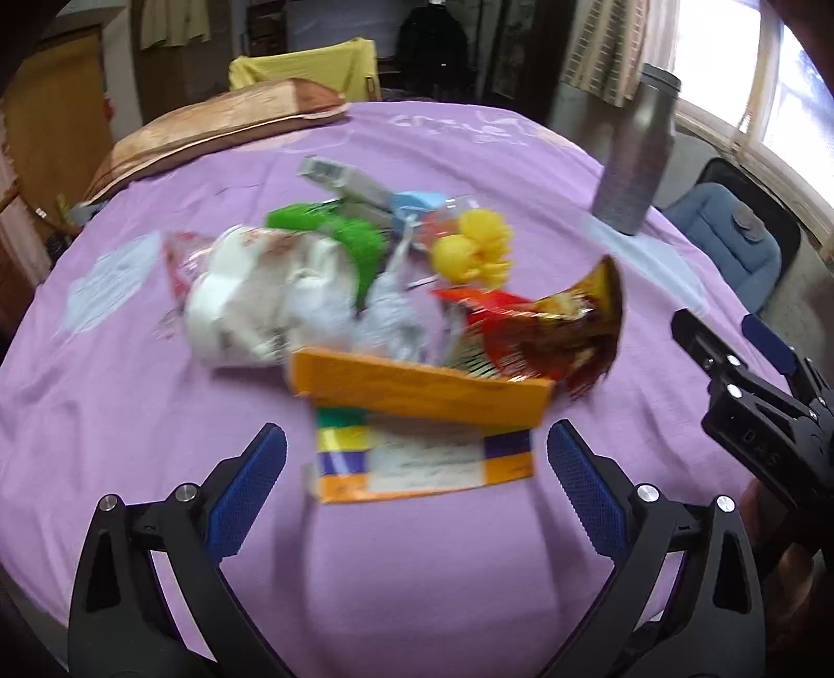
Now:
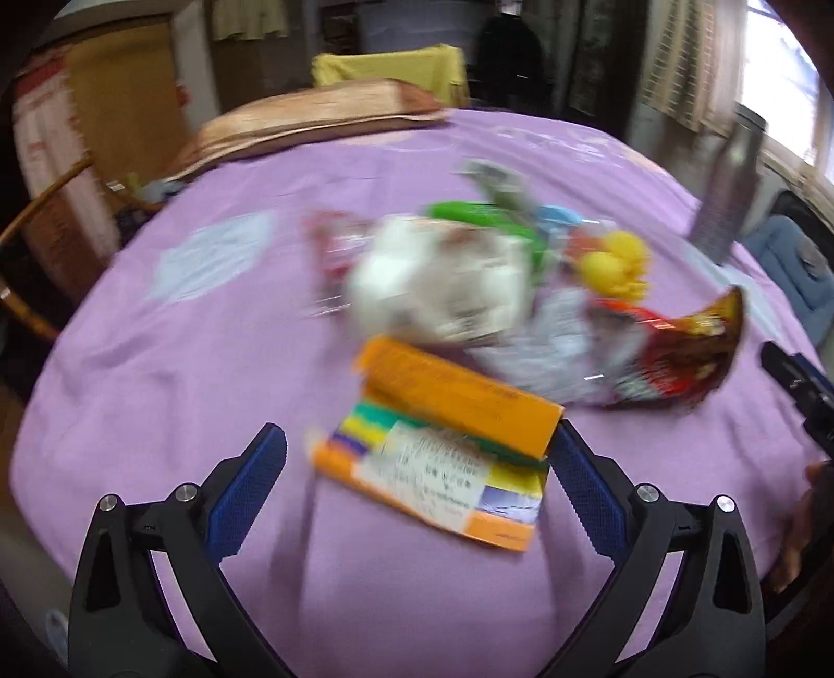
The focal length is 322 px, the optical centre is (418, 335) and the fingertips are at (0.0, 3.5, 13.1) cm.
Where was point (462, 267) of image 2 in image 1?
[280, 279]
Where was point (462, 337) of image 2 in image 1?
[273, 356]
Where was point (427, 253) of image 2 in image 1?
[251, 268]
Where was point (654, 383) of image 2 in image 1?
[511, 378]
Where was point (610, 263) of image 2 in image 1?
[459, 246]
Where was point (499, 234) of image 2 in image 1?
[318, 237]
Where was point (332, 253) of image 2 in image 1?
[177, 277]
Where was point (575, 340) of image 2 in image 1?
[401, 341]
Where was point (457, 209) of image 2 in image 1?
[291, 214]
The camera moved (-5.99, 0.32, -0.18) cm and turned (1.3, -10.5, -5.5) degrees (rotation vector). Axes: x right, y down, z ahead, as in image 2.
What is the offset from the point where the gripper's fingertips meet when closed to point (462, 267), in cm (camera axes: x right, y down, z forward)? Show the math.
Same point in image 1: (280, 279)
Lens distortion: too large to triangulate
Depth ~ 16.0 cm
Right of the camera = (x - centre x) * depth / focal length = (462 - 418) * 16.0 / 322 = 2.2 cm
Down from the camera = (y - centre y) * depth / focal length = (267 - 335) * 16.0 / 322 = -3.4 cm
From the fingertips = (right, down, depth) - fingertips = (2.2, -3.4, 16.0) - (0.0, 3.5, 13.1) = (2.2, -6.9, 2.9) cm
If I closed now, would that point be between the fingertips? no
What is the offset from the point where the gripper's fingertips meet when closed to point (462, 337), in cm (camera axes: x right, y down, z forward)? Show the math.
Same point in image 1: (273, 356)
Lens distortion: small
Without the rotation = (273, 356) rotated by (-1.3, 10.5, 5.5) degrees = (337, 351)
Disparity in x = 337 - 462 = -125 px
Pixels from centre = 337 - 418 = -81 px
Depth = (focal length * move right - pixels from centre * move ahead) / disparity = (322 * (-5.99) - (-81) * (-0.18)) / (-125) = (-1928.78 - 14.58) / (-125) = -1943.36 / (-125) = 15.5 cm
Right of the camera = (x - centre x) * depth / focal length = (462 - 418) * 15.5 / 322 = 2.1 cm
Down from the camera = (y - centre y) * depth / focal length = (337 - 335) * 15.5 / 322 = 0.1 cm
From the fingertips = (right, down, depth) - fingertips = (2.1, 0.1, 15.5) - (0.0, 3.5, 13.1) = (2.1, -3.4, 2.4) cm
If I closed now, would that point be between the fingertips? no
